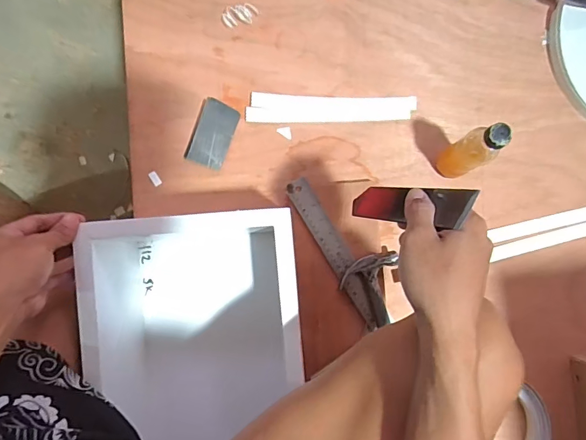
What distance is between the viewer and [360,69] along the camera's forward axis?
0.702 meters

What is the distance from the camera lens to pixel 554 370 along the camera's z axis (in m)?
0.667

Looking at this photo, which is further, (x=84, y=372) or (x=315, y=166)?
(x=315, y=166)

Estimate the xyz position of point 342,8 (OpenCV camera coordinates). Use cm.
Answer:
(8.8, -35.5, 70.8)

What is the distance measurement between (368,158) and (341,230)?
130 millimetres

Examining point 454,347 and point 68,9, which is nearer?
point 454,347

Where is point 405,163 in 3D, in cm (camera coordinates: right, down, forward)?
(19.2, -9.4, 67.4)

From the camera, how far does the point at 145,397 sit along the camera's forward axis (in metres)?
0.643

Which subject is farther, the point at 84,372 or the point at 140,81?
the point at 140,81

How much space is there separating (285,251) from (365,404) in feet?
0.716

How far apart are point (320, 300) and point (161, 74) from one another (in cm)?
44.0

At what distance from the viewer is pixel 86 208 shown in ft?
3.867

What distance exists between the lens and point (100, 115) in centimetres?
119.7

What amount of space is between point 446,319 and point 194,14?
25.22 inches

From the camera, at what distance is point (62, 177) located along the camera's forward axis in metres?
1.165

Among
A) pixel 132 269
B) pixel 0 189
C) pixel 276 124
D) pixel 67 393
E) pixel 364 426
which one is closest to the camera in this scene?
pixel 364 426

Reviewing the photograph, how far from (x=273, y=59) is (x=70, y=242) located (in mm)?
413

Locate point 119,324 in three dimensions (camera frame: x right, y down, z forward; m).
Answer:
(-0.234, 0.146, 0.589)

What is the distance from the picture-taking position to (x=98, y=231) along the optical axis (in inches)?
20.05

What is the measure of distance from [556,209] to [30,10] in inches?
54.31

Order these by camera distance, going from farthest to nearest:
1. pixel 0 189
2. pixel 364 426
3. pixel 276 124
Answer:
pixel 0 189 > pixel 276 124 > pixel 364 426

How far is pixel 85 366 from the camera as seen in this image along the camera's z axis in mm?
498

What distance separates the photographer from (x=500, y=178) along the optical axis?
0.688m
